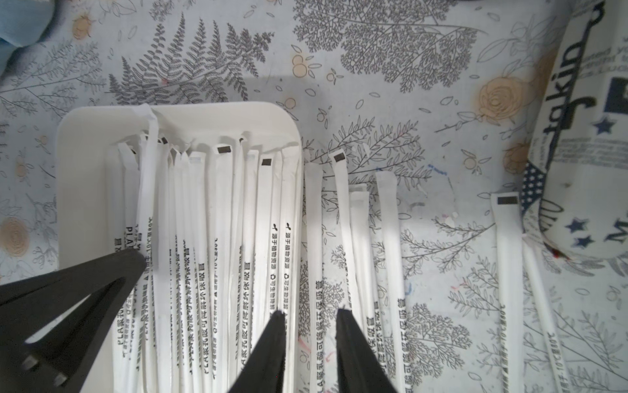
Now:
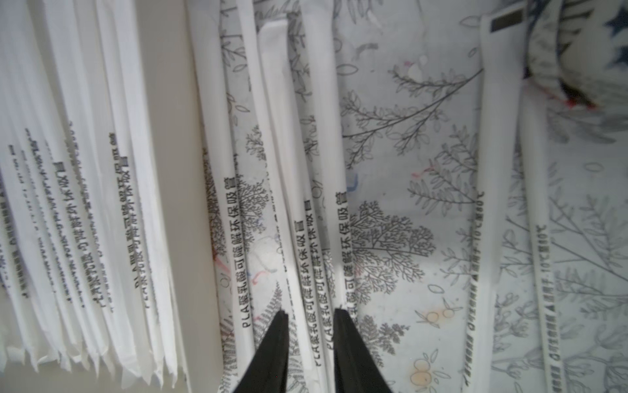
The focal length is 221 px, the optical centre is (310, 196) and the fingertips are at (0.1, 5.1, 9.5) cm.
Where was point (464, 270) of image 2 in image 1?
[495, 362]
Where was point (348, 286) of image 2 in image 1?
[406, 370]
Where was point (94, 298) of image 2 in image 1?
[200, 365]
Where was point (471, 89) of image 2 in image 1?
[488, 234]
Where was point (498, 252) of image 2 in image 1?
[521, 349]
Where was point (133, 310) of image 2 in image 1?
[230, 377]
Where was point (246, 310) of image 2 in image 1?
[321, 384]
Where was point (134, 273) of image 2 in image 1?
[236, 347]
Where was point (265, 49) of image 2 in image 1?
[354, 205]
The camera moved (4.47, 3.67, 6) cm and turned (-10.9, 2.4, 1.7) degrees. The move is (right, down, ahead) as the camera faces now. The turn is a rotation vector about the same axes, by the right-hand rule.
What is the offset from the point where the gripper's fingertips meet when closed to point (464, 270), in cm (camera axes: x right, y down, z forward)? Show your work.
In image 1: (495, 362)
Lens distortion: small, but non-square pixels can throw off triangulation
Estimated depth ≈ 12.0 cm
Right of the camera ≈ 8.4 cm
Down from the camera ≈ 3.7 cm
Offset = (right, down, depth) − fingertips = (8.4, 3.7, 12.0) − (0.1, 5.1, 9.5) = (8.3, -1.4, 2.5) cm
Between the fingers? no
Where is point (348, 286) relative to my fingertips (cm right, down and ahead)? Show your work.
In image 1: (406, 370)
Lens distortion: small
Without the rotation = (406, 370) rotated by (10.9, -2.4, -1.7) degrees = (389, 306)
Disparity in x = 389 − 348 = 41 px
Pixels from centre = 389 − 310 = 79 px
Depth = (focal length × move right − pixels from centre × move ahead) ÷ disparity = (221 × 4.47 − 79 × 6) ÷ 41 = (987.87 − 474) ÷ 41 = 513.87 ÷ 41 = 12.5 cm
Right of the camera ≈ 2.1 cm
Down from the camera ≈ 4.7 cm
Offset = (right, down, depth) − fingertips = (2.1, 4.7, 12.5) − (0.1, 5.1, 9.5) = (2.0, -0.4, 3.0) cm
Between the fingers? no
